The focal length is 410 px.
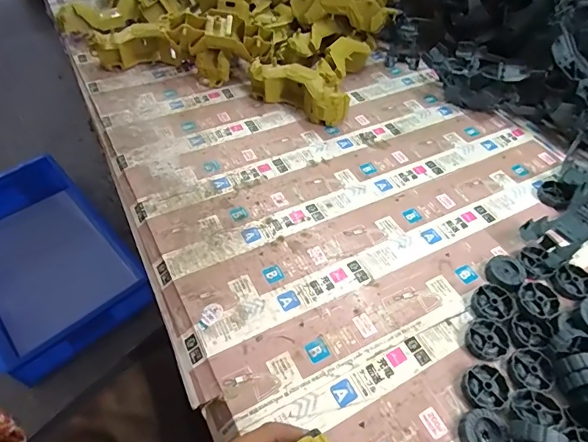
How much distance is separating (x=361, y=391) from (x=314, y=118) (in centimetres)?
40.1

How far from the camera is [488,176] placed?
56.2 cm

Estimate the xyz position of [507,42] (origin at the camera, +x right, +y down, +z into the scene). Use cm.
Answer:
(34.0, -28.4, 65.5)

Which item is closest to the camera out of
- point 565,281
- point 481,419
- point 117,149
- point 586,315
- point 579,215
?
point 481,419

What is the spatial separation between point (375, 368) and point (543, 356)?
16.1 cm

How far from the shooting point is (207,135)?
1.980ft

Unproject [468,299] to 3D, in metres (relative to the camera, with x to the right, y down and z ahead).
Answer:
(0.184, 0.083, 0.435)

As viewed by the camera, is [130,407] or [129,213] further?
[129,213]

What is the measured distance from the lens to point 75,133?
1.821m

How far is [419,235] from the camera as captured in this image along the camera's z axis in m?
0.492

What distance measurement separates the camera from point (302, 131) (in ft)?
2.022

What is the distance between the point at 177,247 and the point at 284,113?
293 millimetres

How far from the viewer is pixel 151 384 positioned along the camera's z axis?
0.446 metres

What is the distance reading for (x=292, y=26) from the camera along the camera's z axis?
735 mm

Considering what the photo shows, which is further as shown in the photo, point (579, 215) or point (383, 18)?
point (383, 18)

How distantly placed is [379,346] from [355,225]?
15.3cm

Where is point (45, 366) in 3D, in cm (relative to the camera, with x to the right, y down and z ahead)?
(-62.1, 36.3, 102.5)

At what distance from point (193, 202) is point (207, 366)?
0.213 m

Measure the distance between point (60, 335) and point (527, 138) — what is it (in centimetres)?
108.7

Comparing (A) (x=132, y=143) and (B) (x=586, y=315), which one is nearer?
(B) (x=586, y=315)

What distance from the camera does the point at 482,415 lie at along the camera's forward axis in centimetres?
35.5

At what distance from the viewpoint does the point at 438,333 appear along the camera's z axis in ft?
1.351

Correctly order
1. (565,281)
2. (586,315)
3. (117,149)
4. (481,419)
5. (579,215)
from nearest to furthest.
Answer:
(481,419) → (586,315) → (565,281) → (579,215) → (117,149)
